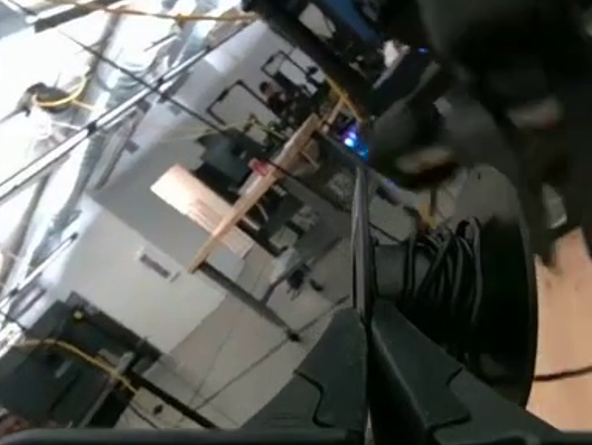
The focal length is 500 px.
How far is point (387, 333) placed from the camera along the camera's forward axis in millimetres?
87

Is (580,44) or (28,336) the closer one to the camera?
(580,44)

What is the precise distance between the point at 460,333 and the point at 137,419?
308.9cm

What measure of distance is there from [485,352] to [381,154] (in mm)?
182

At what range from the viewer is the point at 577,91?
0.738ft

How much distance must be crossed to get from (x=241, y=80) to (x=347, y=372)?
5.013 metres

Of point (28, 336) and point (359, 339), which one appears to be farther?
point (28, 336)

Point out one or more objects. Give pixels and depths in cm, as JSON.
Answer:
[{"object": "disc", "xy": [482, 291], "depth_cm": 13.1}]

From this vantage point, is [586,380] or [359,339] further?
[586,380]

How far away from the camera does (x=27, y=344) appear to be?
8.508 ft

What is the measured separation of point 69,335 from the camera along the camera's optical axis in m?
2.656

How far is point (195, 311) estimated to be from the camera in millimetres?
4937

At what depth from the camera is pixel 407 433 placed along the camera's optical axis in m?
0.066

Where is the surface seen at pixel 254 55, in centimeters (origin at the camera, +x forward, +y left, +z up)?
(486.2, 39.2, 158.2)

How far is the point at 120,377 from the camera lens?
271.2 centimetres

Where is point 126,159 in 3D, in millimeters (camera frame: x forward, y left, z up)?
(4912, 1609, 596)

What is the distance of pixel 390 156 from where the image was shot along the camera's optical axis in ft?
0.954

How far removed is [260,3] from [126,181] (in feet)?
13.568
